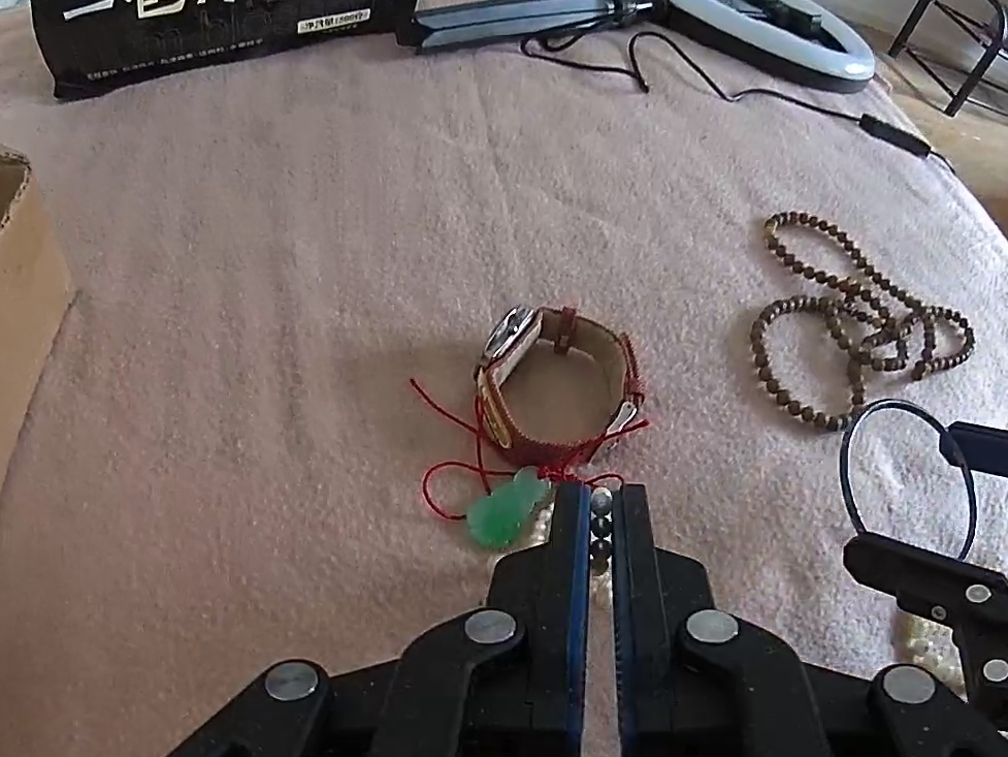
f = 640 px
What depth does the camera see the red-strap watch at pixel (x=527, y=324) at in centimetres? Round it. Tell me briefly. 22 centimetres.
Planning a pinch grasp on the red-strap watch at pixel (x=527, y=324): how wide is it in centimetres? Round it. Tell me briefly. roughly 6 centimetres
